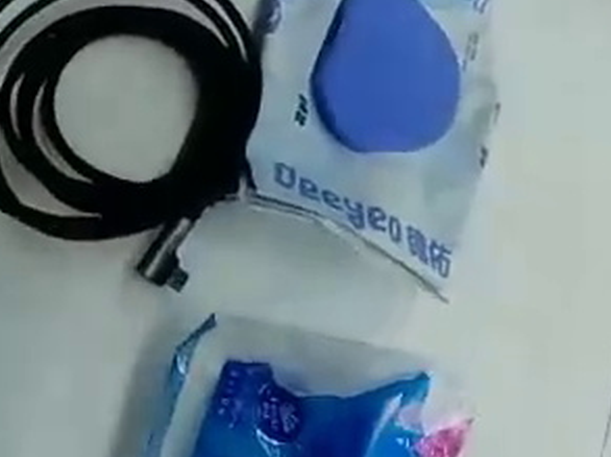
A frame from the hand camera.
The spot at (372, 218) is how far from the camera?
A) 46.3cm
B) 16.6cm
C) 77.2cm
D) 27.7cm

B

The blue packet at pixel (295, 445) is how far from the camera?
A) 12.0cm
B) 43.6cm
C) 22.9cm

A

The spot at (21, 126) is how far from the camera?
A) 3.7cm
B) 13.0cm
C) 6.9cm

B

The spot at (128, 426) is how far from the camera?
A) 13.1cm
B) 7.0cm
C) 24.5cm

A

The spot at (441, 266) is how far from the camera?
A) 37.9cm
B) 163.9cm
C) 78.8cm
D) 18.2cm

D

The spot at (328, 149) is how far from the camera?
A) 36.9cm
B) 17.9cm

B

